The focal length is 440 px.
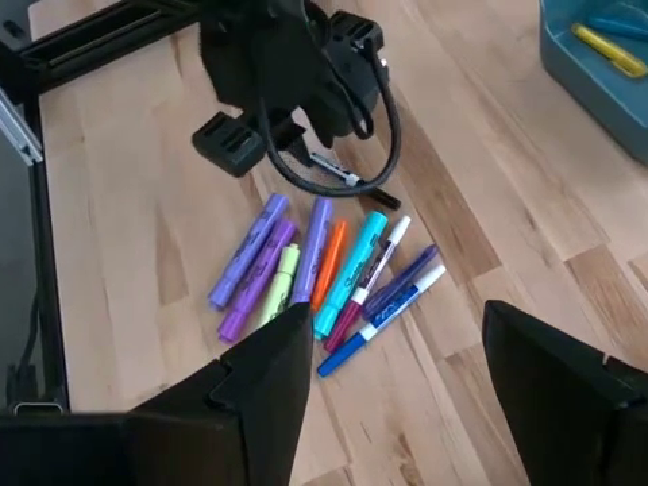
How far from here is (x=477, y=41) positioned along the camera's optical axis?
0.45 meters

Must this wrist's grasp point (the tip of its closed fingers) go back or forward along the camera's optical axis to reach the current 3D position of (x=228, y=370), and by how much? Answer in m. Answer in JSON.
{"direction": "back", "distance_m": 0.036}

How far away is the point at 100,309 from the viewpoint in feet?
1.47

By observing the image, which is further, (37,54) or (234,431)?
(37,54)

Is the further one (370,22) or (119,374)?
(119,374)

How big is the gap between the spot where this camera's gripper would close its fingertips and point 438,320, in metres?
0.26

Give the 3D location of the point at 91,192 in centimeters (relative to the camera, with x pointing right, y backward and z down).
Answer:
(-25.9, -51.1, -5.7)

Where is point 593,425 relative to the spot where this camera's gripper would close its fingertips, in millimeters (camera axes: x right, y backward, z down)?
(19, 48, 8)

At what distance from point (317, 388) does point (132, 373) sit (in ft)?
0.58

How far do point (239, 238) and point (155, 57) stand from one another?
0.976ft

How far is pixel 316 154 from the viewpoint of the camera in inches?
17.37

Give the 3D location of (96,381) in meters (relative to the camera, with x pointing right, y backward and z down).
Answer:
(-0.208, -0.418, 0.127)

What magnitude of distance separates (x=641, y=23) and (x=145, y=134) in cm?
54.2

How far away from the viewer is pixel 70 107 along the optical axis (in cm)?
57.6

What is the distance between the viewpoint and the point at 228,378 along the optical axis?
0.227ft

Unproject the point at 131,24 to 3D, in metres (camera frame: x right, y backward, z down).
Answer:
(-0.246, -0.581, -0.280)

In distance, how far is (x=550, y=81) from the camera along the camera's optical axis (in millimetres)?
413

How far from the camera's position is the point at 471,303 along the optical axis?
35.4 centimetres

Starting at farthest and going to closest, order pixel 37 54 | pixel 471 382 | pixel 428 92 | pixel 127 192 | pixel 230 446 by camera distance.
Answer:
pixel 37 54 → pixel 127 192 → pixel 428 92 → pixel 471 382 → pixel 230 446

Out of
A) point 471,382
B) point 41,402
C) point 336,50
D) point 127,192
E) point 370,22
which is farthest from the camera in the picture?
point 127,192

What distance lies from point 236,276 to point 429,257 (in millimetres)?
174

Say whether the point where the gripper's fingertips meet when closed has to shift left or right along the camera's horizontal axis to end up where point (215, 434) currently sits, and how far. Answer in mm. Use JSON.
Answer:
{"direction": "left", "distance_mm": 33}

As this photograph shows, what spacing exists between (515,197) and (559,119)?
0.310 feet

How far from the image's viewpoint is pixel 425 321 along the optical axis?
35.9 cm

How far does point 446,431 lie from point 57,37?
2.191 ft

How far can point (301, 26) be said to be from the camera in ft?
0.75

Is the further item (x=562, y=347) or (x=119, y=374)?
(x=119, y=374)
